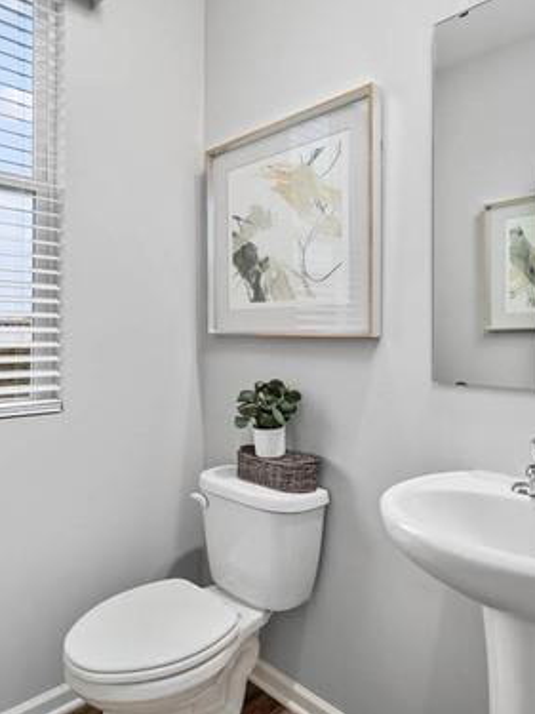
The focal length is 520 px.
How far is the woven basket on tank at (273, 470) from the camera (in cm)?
150.6
